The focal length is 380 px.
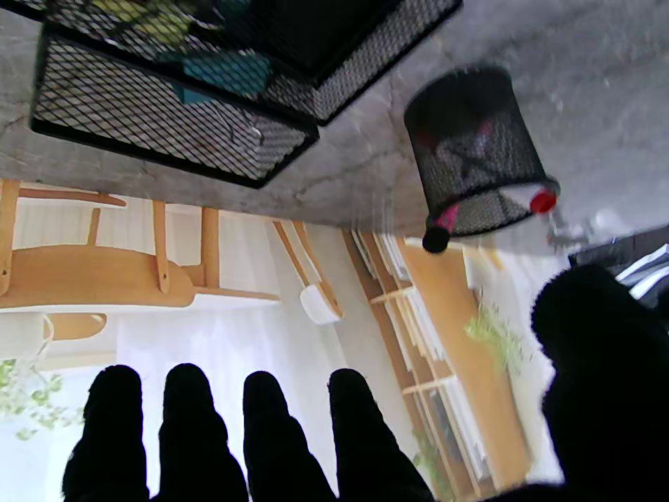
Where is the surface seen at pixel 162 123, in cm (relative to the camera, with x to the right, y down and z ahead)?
(-12.9, -9.6, 27.7)

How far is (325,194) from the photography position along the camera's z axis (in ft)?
1.405

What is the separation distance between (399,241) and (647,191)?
35.2cm

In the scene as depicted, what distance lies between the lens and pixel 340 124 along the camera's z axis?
316 millimetres

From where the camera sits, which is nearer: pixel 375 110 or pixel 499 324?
pixel 375 110

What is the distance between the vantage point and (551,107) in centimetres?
34.2

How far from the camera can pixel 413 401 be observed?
0.429 meters

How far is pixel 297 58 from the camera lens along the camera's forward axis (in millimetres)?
242

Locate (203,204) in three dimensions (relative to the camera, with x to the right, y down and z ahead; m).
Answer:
(-0.143, -0.050, 0.403)

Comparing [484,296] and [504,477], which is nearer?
[504,477]

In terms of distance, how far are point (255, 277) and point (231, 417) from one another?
14.5 cm

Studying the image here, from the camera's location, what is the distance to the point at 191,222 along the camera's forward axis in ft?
1.281

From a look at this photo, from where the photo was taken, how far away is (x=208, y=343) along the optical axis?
12.78 inches

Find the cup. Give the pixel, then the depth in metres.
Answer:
(474,164), 0.273 metres

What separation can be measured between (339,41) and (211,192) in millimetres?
206

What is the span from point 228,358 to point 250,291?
0.247ft

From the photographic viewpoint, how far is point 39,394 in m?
0.238

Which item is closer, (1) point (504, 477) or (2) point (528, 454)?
(1) point (504, 477)
